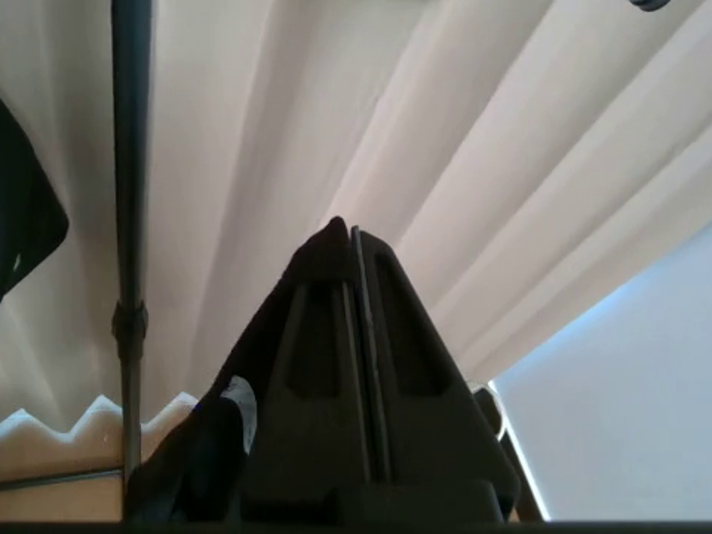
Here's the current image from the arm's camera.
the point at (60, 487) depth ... 101.8 cm
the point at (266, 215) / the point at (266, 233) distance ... 3.5 cm
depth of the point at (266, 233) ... 73.3 cm
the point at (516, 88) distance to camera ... 60.2 cm
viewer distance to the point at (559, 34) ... 55.2 cm
